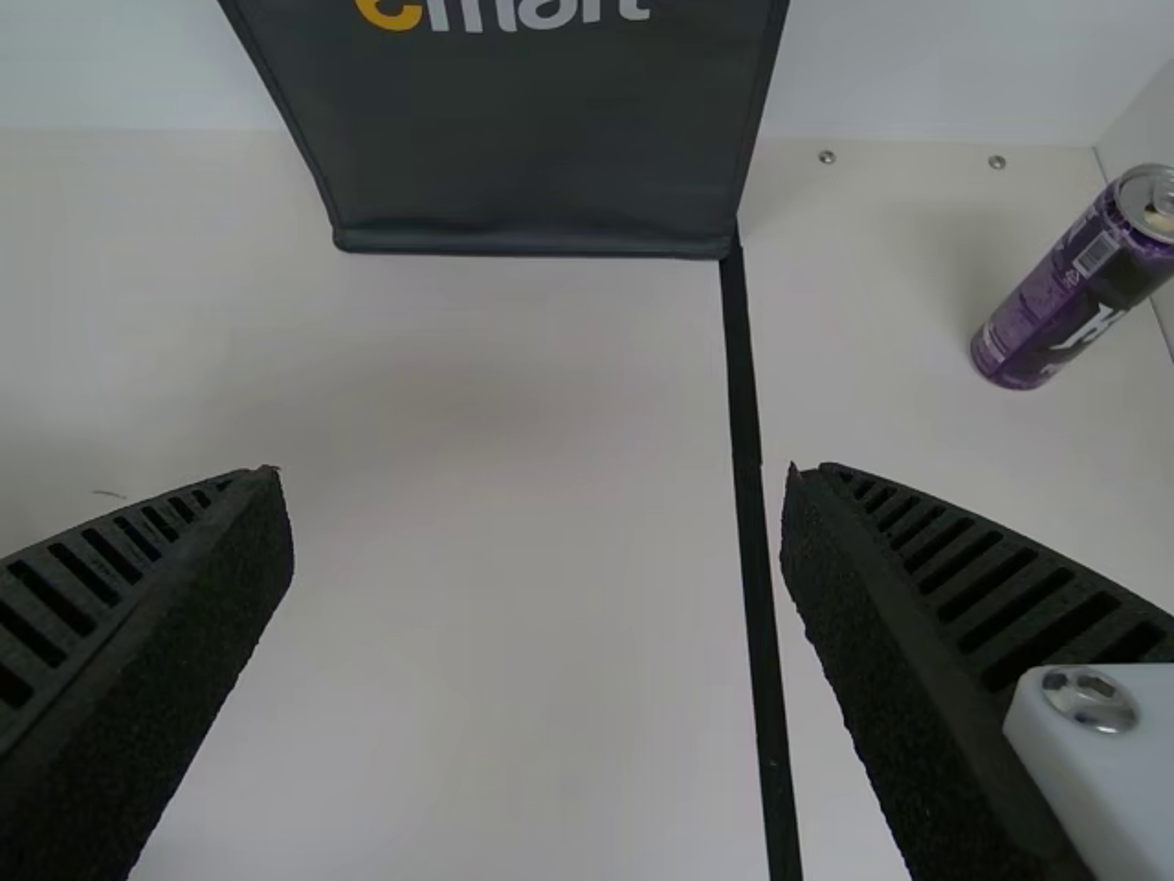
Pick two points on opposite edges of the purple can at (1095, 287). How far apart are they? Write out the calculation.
Real size ~ 5.3 cm
Edge pixels: (1054, 249), (1124, 313)
Apparent size = sqrt((1124 - 1054)**2 + (313 - 249)**2) = 95 px
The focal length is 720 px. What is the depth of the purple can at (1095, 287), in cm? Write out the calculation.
Distance = focal length * real size / apparent size = 720 * 5.3 / 95 = 40.2 cm
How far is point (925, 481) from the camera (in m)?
0.467
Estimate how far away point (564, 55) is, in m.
0.392
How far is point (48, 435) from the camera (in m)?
0.471
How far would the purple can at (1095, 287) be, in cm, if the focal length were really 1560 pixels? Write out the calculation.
Distance = focal length * real size / apparent size = 1560 * 5.3 / 95 = 87.0 cm
